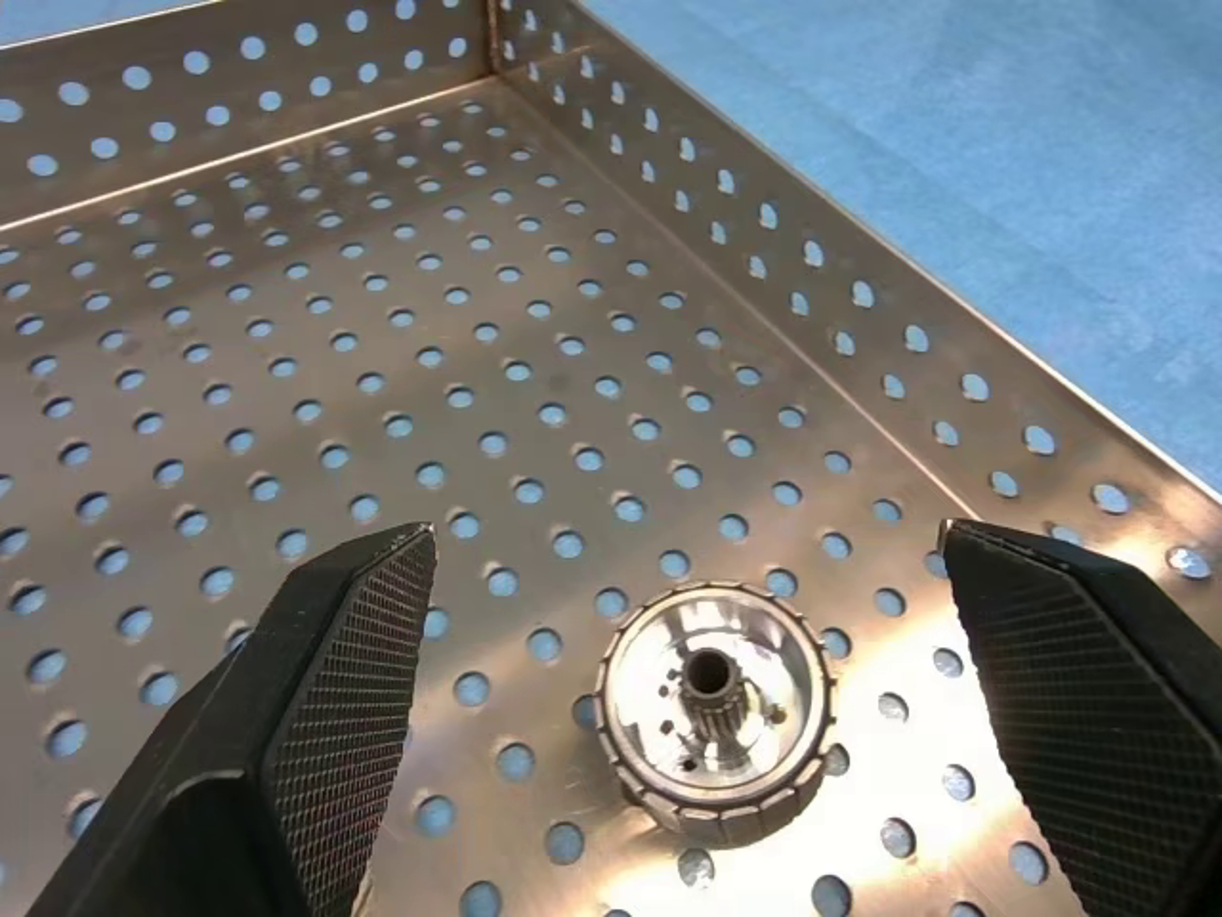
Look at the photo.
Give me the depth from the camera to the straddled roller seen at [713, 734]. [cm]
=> 13.7 cm
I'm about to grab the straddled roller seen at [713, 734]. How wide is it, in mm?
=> 43 mm
